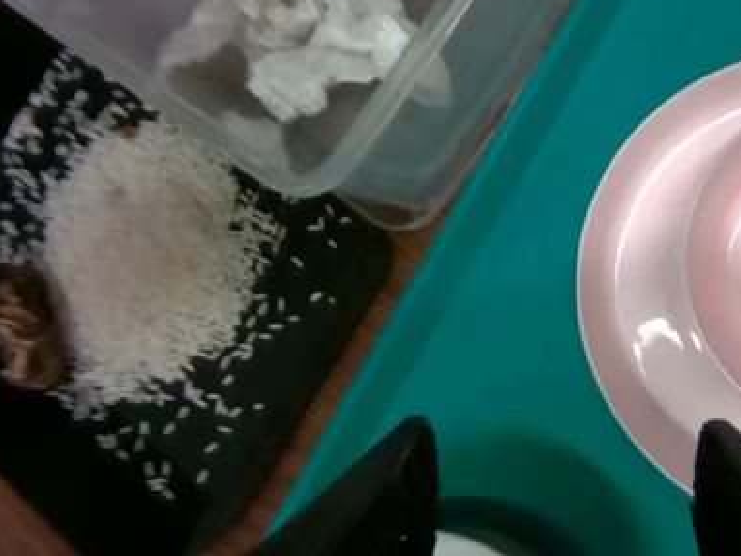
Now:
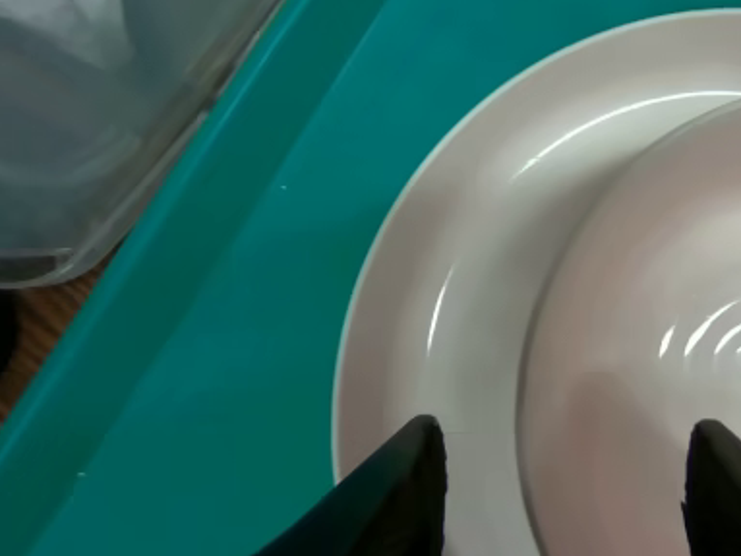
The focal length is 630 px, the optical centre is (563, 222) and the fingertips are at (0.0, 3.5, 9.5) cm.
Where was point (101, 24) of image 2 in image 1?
[443, 87]
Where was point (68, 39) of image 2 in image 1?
[427, 96]
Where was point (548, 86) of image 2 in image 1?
[687, 104]
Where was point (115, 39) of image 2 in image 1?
[446, 95]
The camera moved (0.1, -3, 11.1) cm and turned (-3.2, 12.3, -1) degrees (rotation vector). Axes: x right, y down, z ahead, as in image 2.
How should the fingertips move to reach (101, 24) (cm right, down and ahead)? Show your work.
Match in image 1: (443, 87)
Lens distortion: small
Corrected for the turn = (443, 87) rotated by (3.2, -12.3, 1) degrees = (295, 36)
Parallax in x = 295 − 101 = 194 px
Pixels from centre = 295 − 563 = -268 px
Depth = (focal length × move right − pixels from centre × move ahead) ÷ parallax = (630 × 0.1 − (-268) × 11.1) ÷ 194 = (63 − (-2974.8)) ÷ 194 = 3037.8 ÷ 194 = 15.7 cm
Right of the camera ≈ -11.7 cm
Down from the camera ≈ -5.0 cm
Offset = (right, down, depth) − fingertips = (-11.7, -5.0, 15.7) − (0.0, 3.5, 9.5) = (-11.7, -8.5, 6.2) cm
Between the fingers? no
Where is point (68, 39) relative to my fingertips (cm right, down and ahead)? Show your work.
Match in image 1: (427, 96)
Lens distortion: small
Corrected for the turn = (427, 96) rotated by (3.2, -12.3, 1) degrees = (276, 44)
Parallax in x = 276 − 68 = 208 px
Pixels from centre = 276 − 563 = -287 px
Depth = (focal length × move right − pixels from centre × move ahead) ÷ parallax = (630 × 0.1 − (-287) × 11.1) ÷ 208 = (63 − (-3185.7)) ÷ 208 = 3248.7 ÷ 208 = 15.6 cm
Right of the camera ≈ -12.4 cm
Down from the camera ≈ -4.6 cm
Offset = (right, down, depth) − fingertips = (-12.4, -4.6, 15.6) − (0.0, 3.5, 9.5) = (-12.4, -8.1, 6.1) cm
Between the fingers? no
